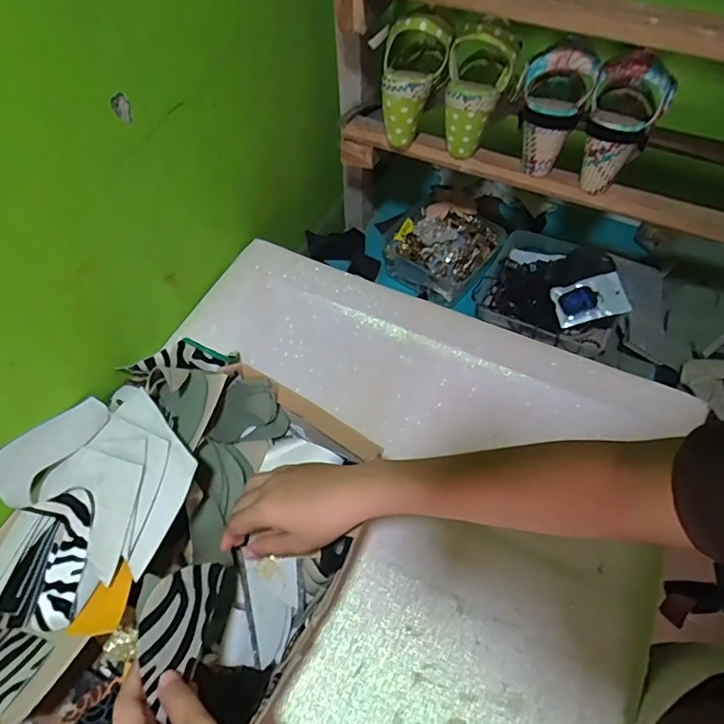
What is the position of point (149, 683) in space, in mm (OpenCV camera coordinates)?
(-137, 208, 344)

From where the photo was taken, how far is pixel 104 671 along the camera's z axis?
0.456 m

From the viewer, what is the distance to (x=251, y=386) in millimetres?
517

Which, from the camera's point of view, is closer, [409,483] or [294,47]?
[409,483]

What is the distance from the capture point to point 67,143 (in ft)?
1.498

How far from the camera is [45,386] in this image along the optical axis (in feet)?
1.675

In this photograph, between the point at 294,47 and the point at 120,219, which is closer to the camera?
the point at 120,219

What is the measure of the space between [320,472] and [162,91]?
15.99 inches

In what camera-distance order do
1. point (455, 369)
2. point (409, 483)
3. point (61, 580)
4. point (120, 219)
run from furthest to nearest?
point (455, 369), point (120, 219), point (61, 580), point (409, 483)

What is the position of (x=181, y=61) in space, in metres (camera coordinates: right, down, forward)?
(-0.185, -0.307, 0.544)

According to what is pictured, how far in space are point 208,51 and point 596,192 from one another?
47.3cm

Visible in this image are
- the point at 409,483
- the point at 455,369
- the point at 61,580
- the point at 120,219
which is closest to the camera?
the point at 409,483

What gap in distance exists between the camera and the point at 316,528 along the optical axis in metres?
0.415

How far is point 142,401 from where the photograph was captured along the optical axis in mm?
533

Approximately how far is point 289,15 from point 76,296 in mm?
446

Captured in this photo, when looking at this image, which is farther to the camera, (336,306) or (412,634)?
(336,306)

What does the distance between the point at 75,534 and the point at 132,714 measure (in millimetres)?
209

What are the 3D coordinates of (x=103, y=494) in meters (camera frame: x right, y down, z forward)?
(-0.235, 0.120, 0.484)

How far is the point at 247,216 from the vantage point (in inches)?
29.32

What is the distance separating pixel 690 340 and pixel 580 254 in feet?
0.667

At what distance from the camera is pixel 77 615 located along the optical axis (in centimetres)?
42.6

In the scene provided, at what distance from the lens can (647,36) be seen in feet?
1.689

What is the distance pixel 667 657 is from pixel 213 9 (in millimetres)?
782
